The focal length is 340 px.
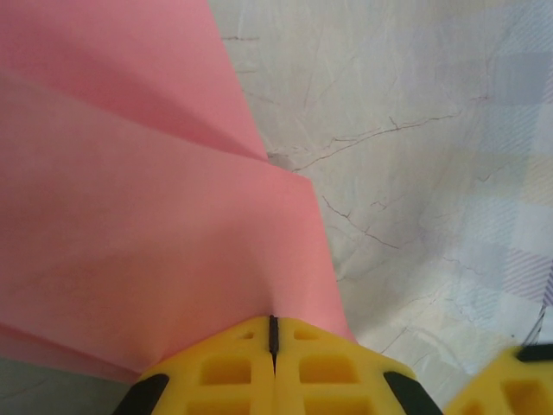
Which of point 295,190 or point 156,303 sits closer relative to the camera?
point 156,303

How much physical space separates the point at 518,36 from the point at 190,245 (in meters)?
0.235

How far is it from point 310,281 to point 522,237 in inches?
12.81

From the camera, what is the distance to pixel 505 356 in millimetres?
101

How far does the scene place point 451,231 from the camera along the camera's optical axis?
0.186 metres

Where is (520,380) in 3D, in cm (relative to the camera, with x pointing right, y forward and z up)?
(7.0, 9.5, -4.9)

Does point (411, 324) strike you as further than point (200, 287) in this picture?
Yes

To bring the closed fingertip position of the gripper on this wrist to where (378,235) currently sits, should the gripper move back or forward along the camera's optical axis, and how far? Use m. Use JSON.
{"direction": "forward", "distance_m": 0.037}

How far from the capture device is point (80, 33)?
5.2 cm

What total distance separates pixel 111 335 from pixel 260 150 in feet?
0.164

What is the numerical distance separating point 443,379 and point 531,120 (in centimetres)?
21.0

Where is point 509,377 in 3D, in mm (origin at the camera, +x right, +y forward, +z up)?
(68, 96, -48)

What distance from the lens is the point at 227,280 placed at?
0.080 m

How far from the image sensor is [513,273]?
0.337m

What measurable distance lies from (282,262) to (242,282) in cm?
1.4

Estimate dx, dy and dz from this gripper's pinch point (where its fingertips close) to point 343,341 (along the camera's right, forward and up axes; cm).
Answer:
(1.5, -1.7, 0.6)

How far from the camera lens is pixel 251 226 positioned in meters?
0.083

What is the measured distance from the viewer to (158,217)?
0.066 metres

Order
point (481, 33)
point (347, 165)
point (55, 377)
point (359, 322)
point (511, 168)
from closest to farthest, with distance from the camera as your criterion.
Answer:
point (55, 377) → point (347, 165) → point (359, 322) → point (481, 33) → point (511, 168)

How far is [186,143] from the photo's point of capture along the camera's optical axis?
0.067 metres

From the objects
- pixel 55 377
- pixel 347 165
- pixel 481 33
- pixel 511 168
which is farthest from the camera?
pixel 511 168

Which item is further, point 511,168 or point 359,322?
point 511,168

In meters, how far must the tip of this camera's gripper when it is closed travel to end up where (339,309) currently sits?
0.033

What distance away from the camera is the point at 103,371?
6.5 centimetres

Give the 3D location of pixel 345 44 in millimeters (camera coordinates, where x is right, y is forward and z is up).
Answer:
(21, 95, 46)

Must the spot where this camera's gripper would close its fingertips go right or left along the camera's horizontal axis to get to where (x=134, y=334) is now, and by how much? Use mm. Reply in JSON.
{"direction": "left", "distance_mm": 28}

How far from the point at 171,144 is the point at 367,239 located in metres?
0.084
